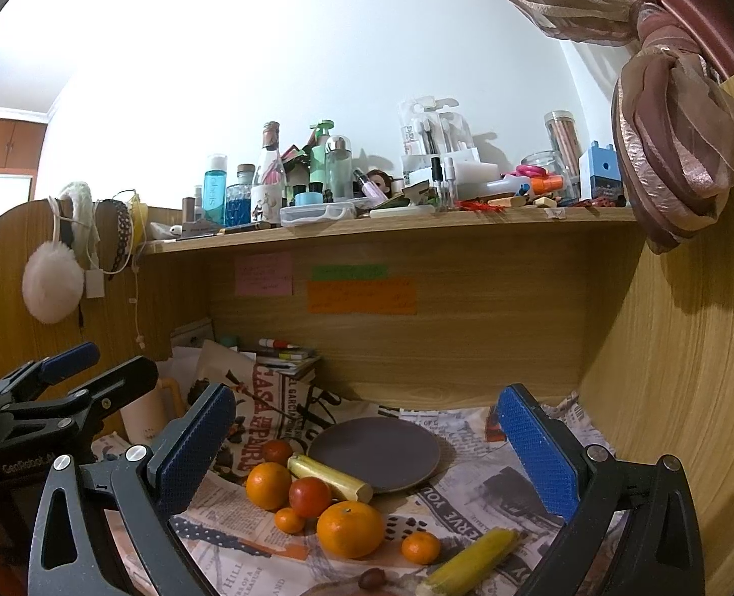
Question: How far off is the darker orange fruit at pixel (276, 451) from the spot at pixel (221, 293) (centimetres)? Format: JSON
Answer: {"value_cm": 39.0}

Question: What distance is the red fruit at pixel (310, 497) from the camera at (centimetres)? Format: JSON
Answer: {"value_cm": 27.0}

Question: The spot at pixel (328, 427) — depth (centimetres)? Format: JSON
Answer: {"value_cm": 48.6}

